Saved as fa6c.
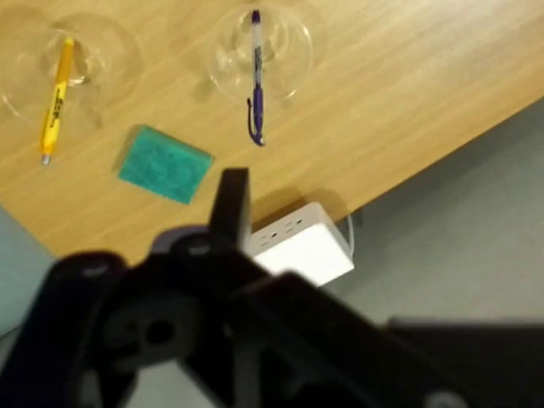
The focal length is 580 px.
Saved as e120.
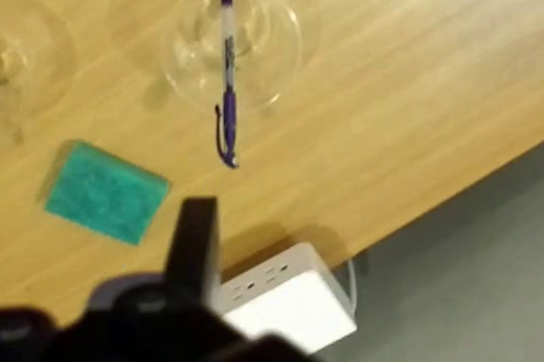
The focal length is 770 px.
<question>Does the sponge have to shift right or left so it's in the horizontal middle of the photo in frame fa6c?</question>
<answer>right</answer>
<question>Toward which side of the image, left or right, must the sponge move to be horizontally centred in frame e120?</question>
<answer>right</answer>
